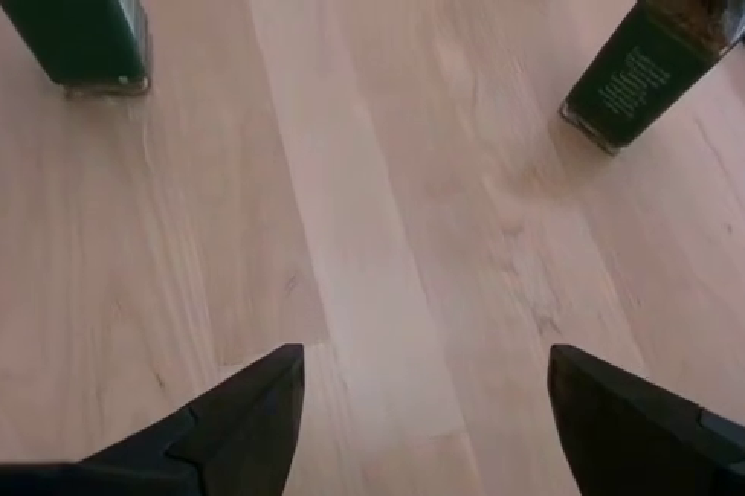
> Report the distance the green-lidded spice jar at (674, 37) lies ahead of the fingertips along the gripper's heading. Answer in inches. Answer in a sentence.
Along the gripper's pointing direction, the green-lidded spice jar at (674, 37) lies ahead of the fingertips by 5.0 in.
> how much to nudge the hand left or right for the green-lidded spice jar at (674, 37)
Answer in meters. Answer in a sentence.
Lining my fingers up with the green-lidded spice jar at (674, 37) takes a sideways move of 0.110 m to the right.
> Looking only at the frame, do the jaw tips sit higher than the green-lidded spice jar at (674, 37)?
No.
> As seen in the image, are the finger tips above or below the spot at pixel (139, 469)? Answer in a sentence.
The finger tips appear above the spot at pixel (139, 469) in the image.
